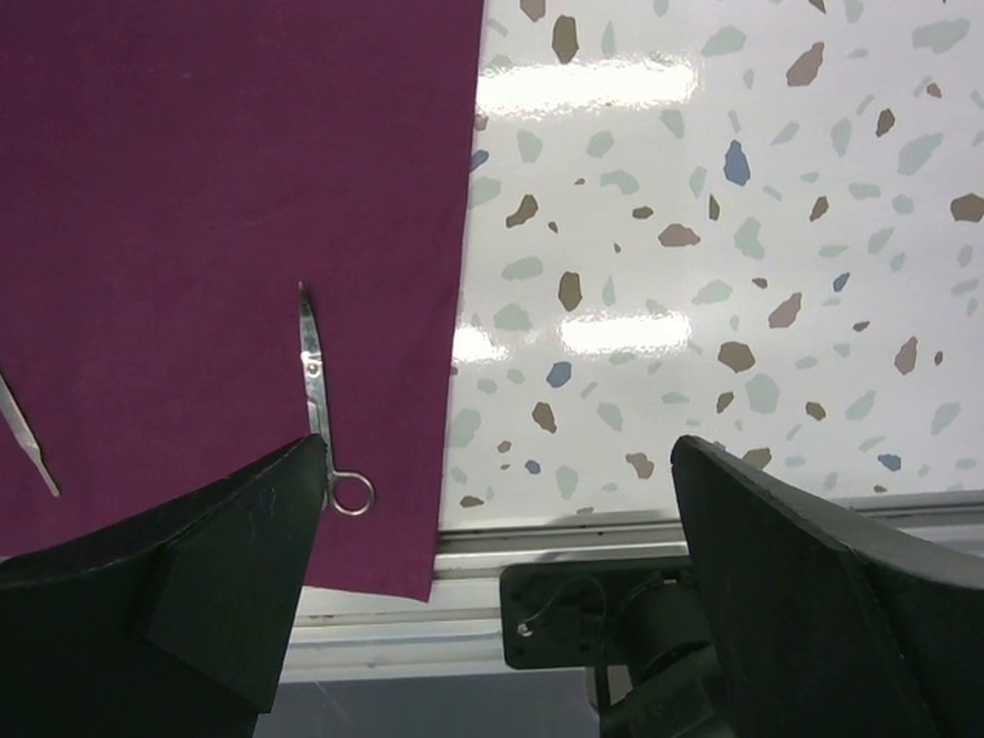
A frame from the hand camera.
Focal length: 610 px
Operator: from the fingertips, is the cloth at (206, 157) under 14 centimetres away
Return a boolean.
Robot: false
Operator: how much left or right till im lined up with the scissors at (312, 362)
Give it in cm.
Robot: left by 10.1 centimetres
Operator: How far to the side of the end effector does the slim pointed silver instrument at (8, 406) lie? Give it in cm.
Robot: left by 27.3 centimetres
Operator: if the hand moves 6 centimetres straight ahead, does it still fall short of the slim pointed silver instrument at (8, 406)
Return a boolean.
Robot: true
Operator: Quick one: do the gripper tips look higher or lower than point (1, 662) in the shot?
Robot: higher
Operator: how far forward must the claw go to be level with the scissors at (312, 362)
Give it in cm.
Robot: 13.1 centimetres
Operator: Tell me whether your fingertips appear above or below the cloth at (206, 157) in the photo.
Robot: below
